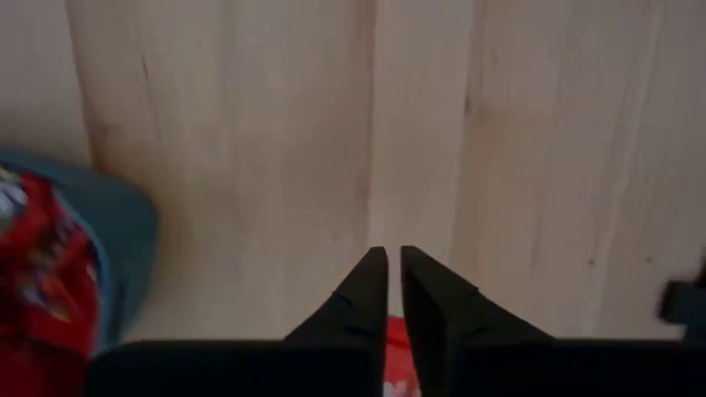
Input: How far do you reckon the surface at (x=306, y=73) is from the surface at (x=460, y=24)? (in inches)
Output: 3.1in
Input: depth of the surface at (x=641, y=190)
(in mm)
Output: 196mm
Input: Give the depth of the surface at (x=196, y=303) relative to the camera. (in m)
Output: 0.198m
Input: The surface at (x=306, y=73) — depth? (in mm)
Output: 172mm
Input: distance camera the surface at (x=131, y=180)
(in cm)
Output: 18.0cm
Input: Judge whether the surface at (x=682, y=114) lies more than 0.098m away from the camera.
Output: yes
